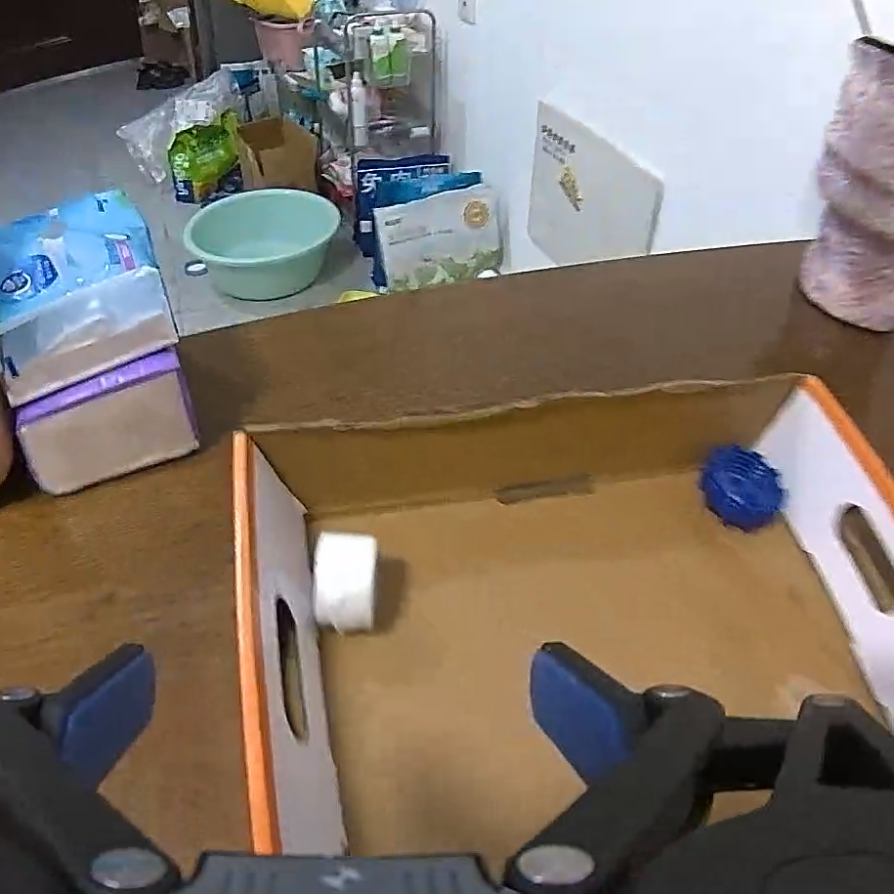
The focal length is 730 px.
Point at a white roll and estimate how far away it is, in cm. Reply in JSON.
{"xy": [347, 582], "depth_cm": 32.3}
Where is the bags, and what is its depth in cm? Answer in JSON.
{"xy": [431, 230], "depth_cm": 163.2}
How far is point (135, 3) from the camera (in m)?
3.58
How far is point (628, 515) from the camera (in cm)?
39.3
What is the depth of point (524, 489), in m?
0.41
